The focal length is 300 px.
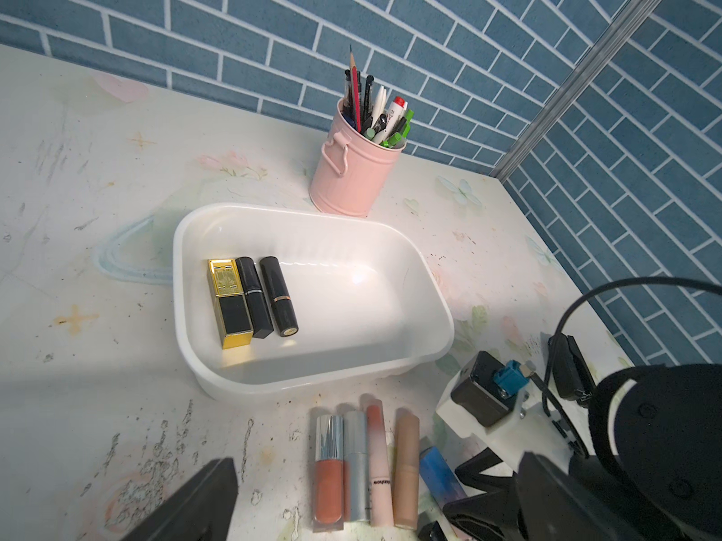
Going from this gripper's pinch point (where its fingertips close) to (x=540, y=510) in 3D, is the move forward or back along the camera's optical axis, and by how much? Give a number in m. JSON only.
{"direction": "back", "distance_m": 0.018}

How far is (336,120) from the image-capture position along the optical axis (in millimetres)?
363

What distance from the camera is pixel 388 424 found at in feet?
0.932

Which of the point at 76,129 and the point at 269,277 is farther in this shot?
the point at 76,129

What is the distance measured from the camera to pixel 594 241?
0.655m

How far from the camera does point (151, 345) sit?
0.244m

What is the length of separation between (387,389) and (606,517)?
25.6 cm

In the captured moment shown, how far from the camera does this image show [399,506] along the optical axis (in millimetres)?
234

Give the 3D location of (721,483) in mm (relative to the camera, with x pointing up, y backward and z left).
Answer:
(-74, -102, -135)

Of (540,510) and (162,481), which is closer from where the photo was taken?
(540,510)

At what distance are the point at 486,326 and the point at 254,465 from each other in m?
0.343

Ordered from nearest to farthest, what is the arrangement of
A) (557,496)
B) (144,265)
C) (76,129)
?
1. (557,496)
2. (144,265)
3. (76,129)

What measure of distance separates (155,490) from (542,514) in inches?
9.06

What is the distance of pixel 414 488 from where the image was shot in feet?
0.798

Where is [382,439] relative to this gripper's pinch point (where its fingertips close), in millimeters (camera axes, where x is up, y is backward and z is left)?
(-83, -166, -15)

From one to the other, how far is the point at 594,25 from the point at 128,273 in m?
0.876

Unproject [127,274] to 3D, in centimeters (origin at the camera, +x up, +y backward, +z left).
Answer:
(-0.4, -26.9, 19.8)

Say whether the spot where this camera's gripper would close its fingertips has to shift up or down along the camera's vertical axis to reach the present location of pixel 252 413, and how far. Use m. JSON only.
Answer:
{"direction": "down", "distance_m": 0.052}

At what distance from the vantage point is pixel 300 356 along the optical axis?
28.8cm

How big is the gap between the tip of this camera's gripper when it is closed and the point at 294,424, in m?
0.184

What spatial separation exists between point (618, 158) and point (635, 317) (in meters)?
0.312

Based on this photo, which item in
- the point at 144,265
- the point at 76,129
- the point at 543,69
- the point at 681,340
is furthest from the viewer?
the point at 543,69

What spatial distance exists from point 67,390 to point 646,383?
1.120 feet

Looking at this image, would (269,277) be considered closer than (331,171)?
Yes

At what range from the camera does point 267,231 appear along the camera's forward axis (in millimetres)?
304

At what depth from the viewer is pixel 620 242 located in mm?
615

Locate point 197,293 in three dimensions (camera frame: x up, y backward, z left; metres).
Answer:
(-0.020, -0.282, 0.147)
